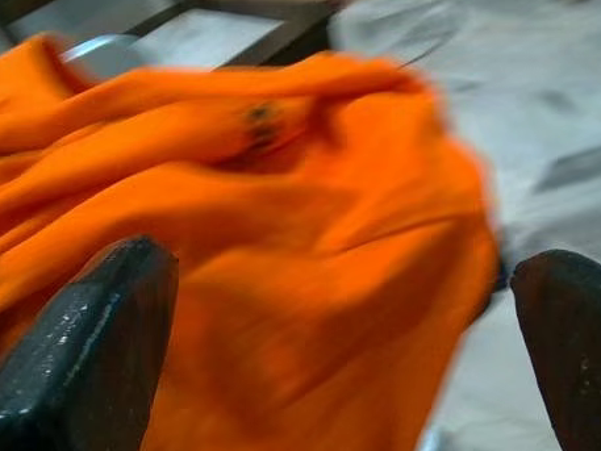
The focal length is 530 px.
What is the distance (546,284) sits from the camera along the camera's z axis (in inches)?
3.53

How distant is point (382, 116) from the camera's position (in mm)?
243

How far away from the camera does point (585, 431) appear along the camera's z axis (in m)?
0.075

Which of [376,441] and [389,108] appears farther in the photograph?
[389,108]

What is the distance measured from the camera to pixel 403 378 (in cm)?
18.1

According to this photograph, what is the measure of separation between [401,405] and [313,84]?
15.4cm

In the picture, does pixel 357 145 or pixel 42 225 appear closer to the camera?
pixel 42 225

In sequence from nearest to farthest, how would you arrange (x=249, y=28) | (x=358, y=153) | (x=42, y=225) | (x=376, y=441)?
1. (x=42, y=225)
2. (x=376, y=441)
3. (x=358, y=153)
4. (x=249, y=28)

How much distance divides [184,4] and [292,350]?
1062mm

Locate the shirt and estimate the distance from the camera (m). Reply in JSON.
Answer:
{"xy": [279, 274], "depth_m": 0.163}

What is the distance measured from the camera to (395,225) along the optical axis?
0.607 feet

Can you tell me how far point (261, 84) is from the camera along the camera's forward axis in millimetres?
259

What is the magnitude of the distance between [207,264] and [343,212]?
60 mm

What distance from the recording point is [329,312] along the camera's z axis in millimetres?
158

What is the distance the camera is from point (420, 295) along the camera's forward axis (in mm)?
180

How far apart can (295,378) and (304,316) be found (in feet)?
0.063

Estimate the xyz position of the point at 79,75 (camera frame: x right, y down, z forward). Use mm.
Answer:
(-127, -86, 311)

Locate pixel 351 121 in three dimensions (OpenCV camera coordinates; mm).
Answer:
(24, -48, 249)
